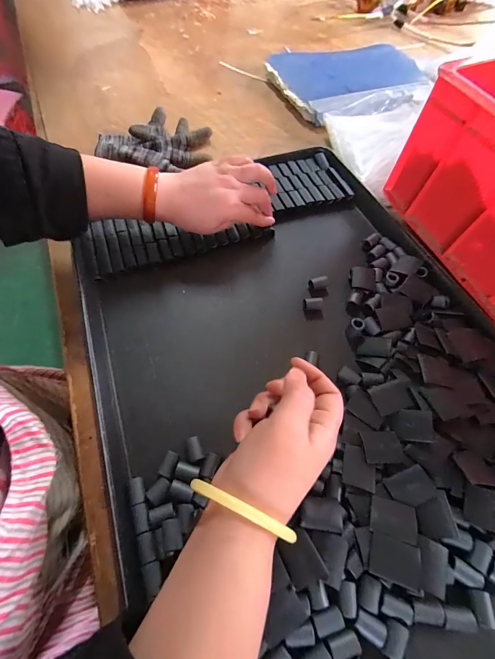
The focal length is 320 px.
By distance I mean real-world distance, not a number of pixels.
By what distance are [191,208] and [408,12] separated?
975 millimetres

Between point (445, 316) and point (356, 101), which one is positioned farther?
point (356, 101)

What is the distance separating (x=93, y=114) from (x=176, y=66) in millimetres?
239

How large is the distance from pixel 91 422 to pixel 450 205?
44.9cm

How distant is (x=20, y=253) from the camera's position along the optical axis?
4.155 ft

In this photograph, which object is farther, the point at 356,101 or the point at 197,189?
the point at 356,101

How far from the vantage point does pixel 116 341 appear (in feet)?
1.100

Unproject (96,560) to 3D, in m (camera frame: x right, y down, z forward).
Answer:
(-0.126, 0.189, 0.254)

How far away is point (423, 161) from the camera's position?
1.263ft

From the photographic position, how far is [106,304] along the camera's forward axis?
35.3 cm

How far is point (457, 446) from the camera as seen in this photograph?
287mm

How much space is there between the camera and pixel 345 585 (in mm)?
241

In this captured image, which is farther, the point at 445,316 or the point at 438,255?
the point at 438,255

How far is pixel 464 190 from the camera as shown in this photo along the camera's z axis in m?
0.356

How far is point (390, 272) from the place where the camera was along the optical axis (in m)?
0.387

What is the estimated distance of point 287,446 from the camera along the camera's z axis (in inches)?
7.64

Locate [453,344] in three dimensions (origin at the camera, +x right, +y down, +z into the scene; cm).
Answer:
(19.3, 1.3, 33.2)

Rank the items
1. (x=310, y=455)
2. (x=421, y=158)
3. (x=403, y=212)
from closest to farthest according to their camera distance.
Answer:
(x=310, y=455), (x=421, y=158), (x=403, y=212)

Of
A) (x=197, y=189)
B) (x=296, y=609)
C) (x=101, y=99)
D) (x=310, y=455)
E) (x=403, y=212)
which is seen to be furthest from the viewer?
(x=101, y=99)

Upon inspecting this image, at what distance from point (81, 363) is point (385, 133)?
539 mm

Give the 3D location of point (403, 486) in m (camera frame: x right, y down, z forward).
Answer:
(0.118, 0.122, 0.269)

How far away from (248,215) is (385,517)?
1.037 ft

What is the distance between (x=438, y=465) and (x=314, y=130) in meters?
0.540
